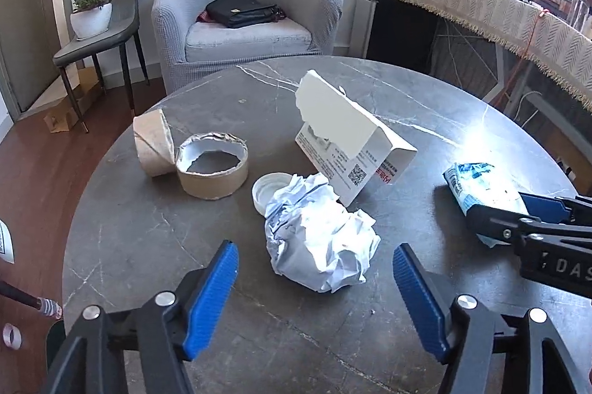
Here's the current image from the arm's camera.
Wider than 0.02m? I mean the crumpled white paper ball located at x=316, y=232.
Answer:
yes
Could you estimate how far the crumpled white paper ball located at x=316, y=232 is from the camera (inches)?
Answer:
approximately 4.6in
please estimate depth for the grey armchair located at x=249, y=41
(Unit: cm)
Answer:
approximately 86.7cm
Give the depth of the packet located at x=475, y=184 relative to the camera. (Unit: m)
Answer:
approximately 0.170m
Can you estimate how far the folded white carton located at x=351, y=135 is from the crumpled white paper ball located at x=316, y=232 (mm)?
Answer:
approximately 53mm
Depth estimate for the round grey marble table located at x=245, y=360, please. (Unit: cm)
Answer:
approximately 10.0cm
